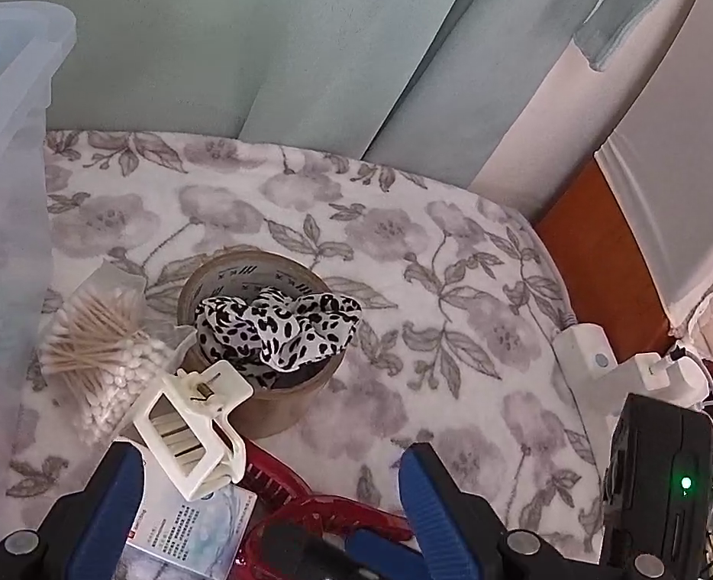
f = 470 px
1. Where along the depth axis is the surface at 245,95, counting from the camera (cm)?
32.7 cm
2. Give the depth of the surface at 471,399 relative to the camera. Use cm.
30.5 cm
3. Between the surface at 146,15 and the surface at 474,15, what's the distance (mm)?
221 mm
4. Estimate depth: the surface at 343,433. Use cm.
25.5 cm
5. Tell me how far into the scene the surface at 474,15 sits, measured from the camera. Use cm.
28.5 cm
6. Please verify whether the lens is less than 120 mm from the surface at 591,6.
No
